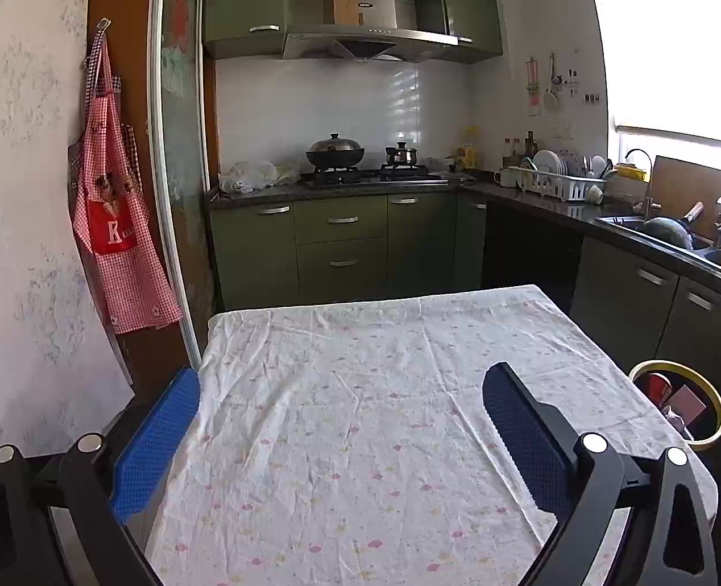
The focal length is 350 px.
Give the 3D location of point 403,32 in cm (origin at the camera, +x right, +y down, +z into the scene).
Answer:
(25.0, -134.0, 144.1)

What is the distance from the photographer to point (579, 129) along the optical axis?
1.395m

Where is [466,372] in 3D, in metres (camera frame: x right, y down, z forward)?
(0.146, 0.110, 0.458)

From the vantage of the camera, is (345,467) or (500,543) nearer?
(500,543)

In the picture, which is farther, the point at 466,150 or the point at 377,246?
the point at 466,150

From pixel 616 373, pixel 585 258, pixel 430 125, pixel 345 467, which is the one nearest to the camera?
pixel 345 467

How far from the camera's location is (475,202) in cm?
160.6

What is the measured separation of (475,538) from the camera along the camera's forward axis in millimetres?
234

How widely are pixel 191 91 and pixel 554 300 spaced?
1789 mm

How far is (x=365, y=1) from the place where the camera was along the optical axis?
1.445 metres

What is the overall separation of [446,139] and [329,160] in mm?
935

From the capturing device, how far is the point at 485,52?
65.60 inches

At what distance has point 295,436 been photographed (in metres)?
0.359

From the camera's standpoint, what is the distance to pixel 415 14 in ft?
5.811

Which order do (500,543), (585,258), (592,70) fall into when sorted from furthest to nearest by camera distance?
(592,70) → (585,258) → (500,543)

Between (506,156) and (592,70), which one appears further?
(506,156)

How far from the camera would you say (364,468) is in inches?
12.54

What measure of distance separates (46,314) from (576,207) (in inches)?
71.14

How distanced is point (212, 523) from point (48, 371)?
74.9cm

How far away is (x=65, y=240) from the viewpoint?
73.1 centimetres

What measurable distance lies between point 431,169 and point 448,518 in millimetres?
2048

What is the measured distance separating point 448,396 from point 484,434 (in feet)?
0.252

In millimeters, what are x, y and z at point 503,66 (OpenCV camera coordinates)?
(924, -1384, 1716)
